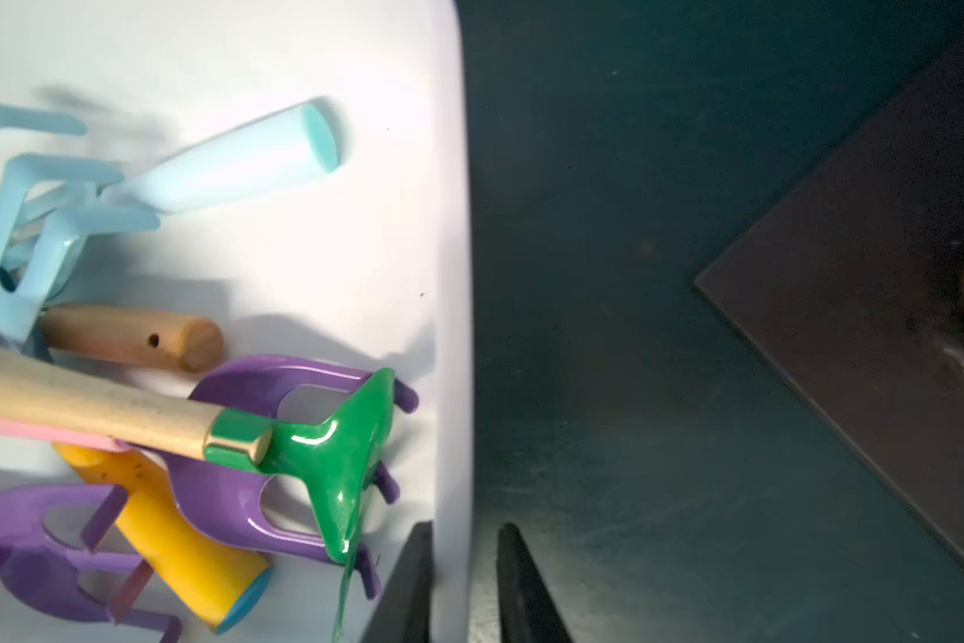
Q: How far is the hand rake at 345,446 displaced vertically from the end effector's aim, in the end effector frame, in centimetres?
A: 0.9 centimetres up
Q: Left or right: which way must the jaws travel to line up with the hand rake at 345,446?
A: Left
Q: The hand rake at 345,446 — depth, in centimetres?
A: 11.4 centimetres
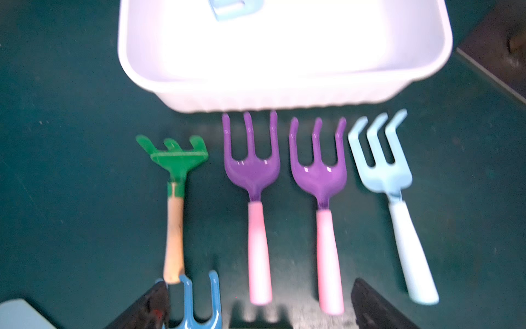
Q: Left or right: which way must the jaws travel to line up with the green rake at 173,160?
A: Left
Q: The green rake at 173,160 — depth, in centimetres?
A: 22.7 centimetres
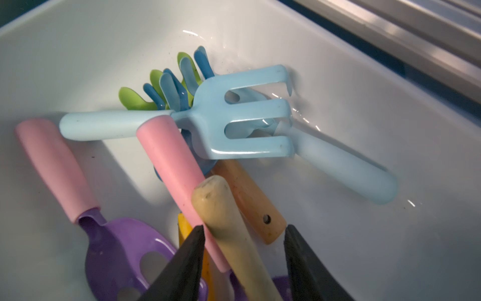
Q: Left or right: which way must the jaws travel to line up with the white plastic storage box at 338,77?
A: Right
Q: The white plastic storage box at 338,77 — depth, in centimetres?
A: 12.8 centimetres
